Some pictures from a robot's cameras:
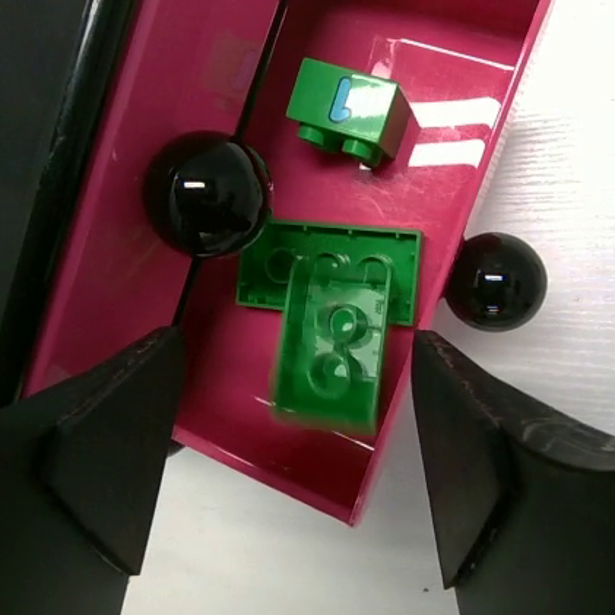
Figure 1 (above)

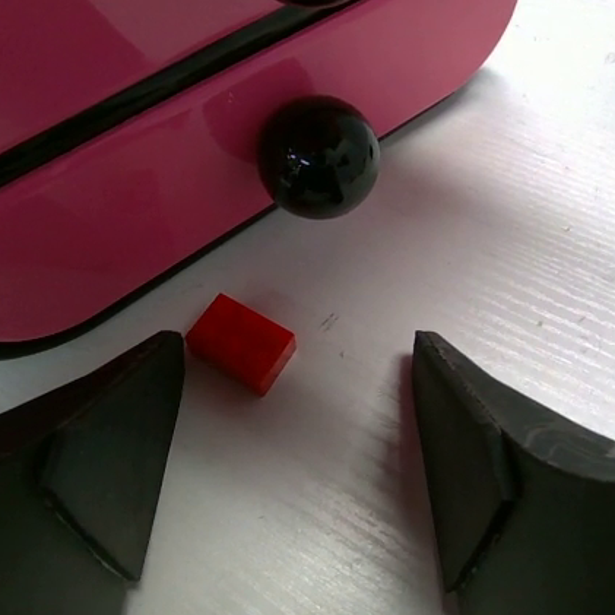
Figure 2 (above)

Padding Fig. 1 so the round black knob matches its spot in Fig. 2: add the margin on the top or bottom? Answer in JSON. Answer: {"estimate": "bottom"}
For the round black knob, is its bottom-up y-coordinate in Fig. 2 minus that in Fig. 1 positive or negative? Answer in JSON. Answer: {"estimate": "positive"}
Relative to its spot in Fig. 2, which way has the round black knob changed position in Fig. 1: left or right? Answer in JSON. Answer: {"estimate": "right"}
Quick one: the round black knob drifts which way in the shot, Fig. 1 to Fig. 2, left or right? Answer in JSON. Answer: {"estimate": "left"}
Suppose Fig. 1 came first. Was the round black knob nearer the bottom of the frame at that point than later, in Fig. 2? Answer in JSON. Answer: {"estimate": "yes"}
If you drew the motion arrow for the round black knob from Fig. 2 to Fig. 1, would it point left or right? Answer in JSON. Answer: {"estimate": "right"}
